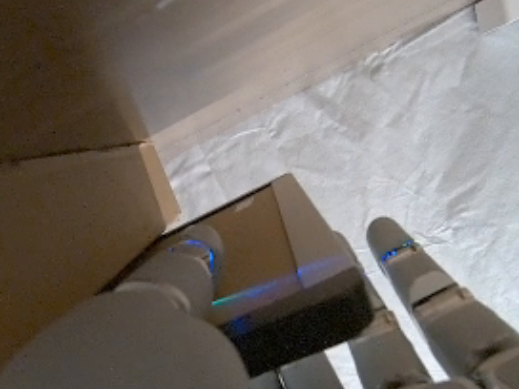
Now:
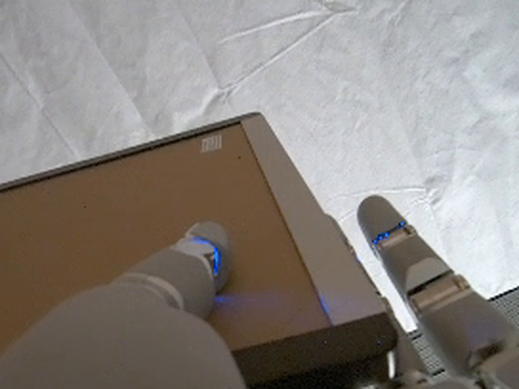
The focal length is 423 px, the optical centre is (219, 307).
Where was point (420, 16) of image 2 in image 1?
[500, 252]
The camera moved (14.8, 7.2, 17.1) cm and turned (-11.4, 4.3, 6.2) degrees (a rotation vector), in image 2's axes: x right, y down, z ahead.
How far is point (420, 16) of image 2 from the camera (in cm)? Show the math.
In image 1: (500, 252)
Lens distortion: small, but non-square pixels can throw off triangulation
Depth by eye ≈ 56.2 cm
